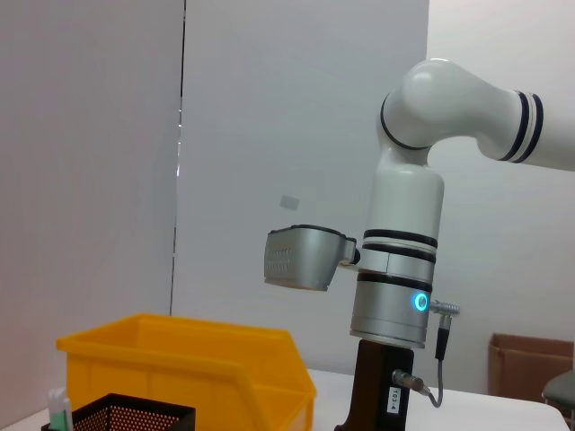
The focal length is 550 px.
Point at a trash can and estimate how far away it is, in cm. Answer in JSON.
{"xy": [179, 358], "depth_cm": 46.9}
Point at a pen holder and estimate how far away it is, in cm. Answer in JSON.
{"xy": [125, 414], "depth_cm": 40.0}
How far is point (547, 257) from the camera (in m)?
2.530
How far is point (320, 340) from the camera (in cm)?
87.7
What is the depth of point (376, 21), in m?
0.852
